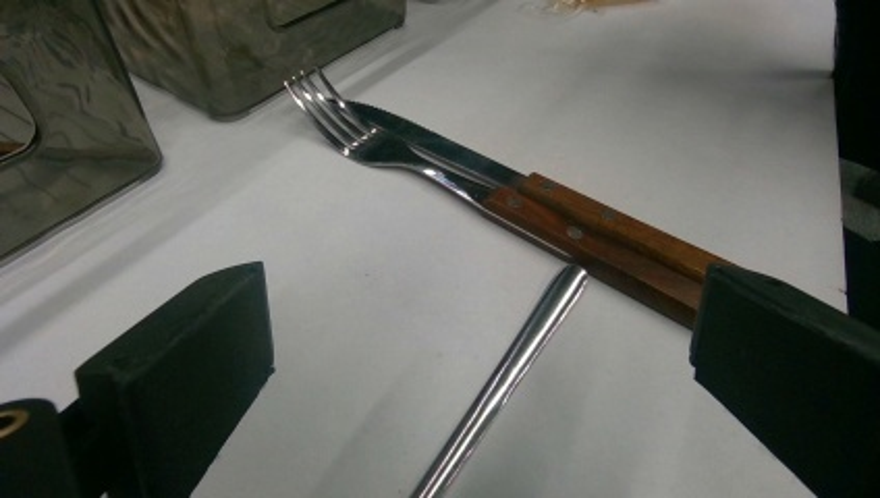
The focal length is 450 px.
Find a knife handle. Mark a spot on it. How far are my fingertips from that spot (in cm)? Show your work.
Where the fingertips would meet: at (481, 274), depth ≈ 11.2 cm
Knife handle: at (648, 281), depth ≈ 16.0 cm
Ahead = object depth − fingertip depth = 16.0 − 11.2 = 4.8 cm
Right of the fingertips ≈ 6.5 cm
Down from the fingertips ≈ 0.5 cm
Total distance = √(ahead² + right² + down²) = √(4.8² + 6.5² + 0.5²) = 8.1 cm
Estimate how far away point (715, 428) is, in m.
0.138
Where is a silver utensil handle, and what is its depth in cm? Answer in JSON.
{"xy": [561, 295], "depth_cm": 16.3}
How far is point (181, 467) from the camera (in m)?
0.064
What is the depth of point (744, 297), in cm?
7.1
